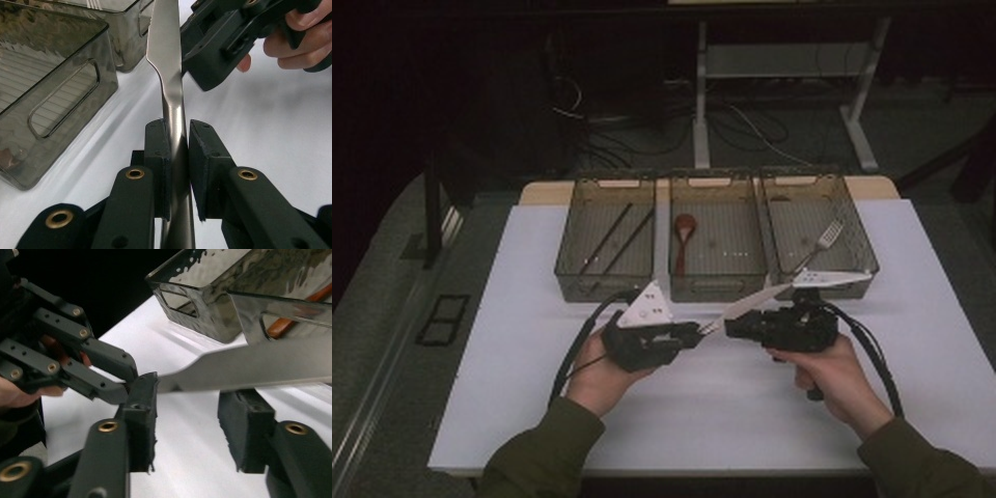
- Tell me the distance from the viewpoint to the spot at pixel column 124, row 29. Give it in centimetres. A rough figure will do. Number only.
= 24
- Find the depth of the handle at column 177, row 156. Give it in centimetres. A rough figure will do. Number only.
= 10
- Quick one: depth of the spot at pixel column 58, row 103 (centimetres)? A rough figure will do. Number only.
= 25
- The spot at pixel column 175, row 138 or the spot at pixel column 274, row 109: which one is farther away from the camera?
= spot at pixel column 274, row 109
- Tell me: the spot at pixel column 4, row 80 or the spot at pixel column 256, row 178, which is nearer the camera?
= spot at pixel column 256, row 178
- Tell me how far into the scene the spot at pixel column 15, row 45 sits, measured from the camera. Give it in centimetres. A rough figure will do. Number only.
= 31
